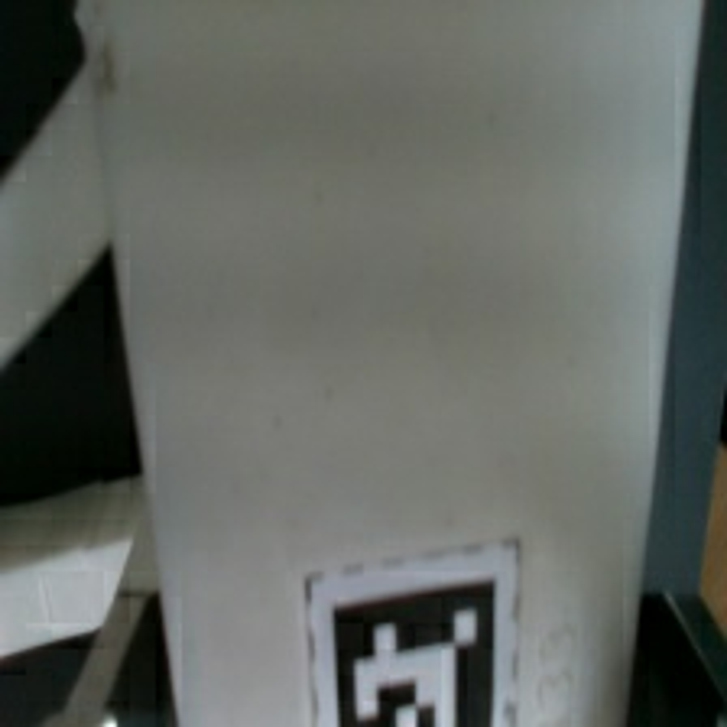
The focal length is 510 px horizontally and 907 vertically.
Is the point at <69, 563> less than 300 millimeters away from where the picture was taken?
Yes
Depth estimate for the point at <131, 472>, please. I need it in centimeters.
21.0 centimeters
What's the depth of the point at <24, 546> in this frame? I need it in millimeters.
187 millimeters
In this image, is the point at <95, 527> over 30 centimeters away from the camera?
No
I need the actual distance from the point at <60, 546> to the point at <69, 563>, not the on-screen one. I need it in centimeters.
0.5 centimeters
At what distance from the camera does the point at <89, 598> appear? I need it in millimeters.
191 millimeters
